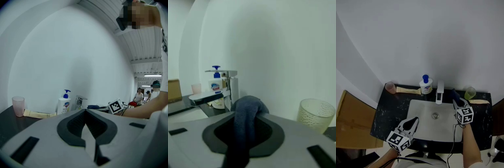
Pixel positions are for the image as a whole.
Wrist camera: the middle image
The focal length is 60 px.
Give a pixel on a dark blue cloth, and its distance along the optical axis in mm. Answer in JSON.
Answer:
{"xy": [245, 121], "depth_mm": 79}

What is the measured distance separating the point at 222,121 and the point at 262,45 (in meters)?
0.241

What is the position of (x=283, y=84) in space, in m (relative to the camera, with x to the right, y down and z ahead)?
(0.103, 0.002, 0.192)

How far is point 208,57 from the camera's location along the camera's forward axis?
0.369 meters

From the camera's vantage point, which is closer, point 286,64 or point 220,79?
point 286,64

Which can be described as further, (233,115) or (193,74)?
(193,74)

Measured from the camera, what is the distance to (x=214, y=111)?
240 mm

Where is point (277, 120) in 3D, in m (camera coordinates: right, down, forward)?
(0.033, 0.045, 0.069)

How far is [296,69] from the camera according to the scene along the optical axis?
168 mm

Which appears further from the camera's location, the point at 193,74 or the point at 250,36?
the point at 193,74

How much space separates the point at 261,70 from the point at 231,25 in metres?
0.300

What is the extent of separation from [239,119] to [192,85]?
19.46 inches

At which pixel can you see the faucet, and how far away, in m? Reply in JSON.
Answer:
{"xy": [229, 85], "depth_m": 0.181}

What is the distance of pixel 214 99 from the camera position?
0.465 ft

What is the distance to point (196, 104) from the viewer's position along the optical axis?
103 mm

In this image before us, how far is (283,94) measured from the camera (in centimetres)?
19.8

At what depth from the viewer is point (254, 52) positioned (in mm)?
216

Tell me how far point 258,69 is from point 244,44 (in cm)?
12.4

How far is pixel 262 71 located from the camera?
0.217 m
